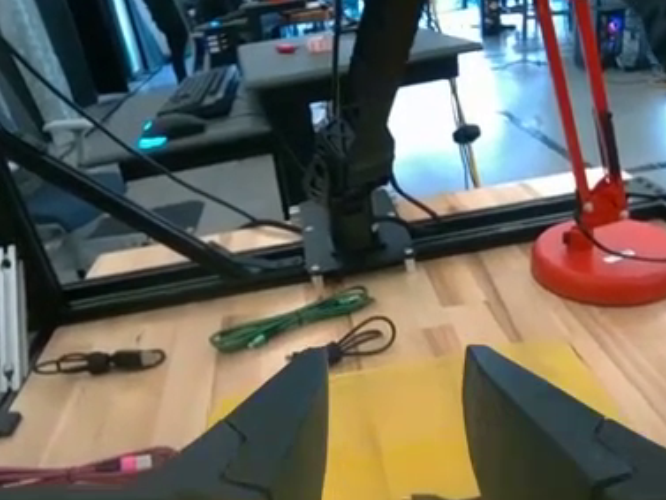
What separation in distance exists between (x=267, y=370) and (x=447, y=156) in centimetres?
292.6

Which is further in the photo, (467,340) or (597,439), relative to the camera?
(467,340)

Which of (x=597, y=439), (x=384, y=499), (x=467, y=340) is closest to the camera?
(x=597, y=439)

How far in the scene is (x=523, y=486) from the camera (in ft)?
0.253

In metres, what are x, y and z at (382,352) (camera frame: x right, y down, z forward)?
(0.046, 0.095, 0.528)

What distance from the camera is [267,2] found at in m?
3.648

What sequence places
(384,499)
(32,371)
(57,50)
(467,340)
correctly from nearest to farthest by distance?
(384,499), (467,340), (32,371), (57,50)

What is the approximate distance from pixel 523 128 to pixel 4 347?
141.02 inches

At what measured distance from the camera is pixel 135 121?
1286 millimetres

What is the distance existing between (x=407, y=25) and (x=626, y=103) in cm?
400.9

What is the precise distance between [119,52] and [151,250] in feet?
15.501

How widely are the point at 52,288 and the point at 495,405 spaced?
656mm

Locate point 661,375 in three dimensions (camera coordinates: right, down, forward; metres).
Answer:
(0.263, 0.100, 0.446)

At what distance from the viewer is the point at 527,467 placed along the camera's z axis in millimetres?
76

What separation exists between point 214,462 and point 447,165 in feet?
10.592

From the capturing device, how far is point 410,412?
16.31 inches

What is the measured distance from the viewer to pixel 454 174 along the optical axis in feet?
10.015

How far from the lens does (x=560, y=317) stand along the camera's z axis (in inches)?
21.01

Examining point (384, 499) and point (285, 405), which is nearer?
point (285, 405)

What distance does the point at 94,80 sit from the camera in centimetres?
496.2

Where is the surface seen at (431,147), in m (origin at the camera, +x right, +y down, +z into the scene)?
(0.596, -0.611, 3.452)

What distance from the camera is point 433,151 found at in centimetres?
341.5

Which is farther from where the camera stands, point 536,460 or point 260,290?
point 260,290
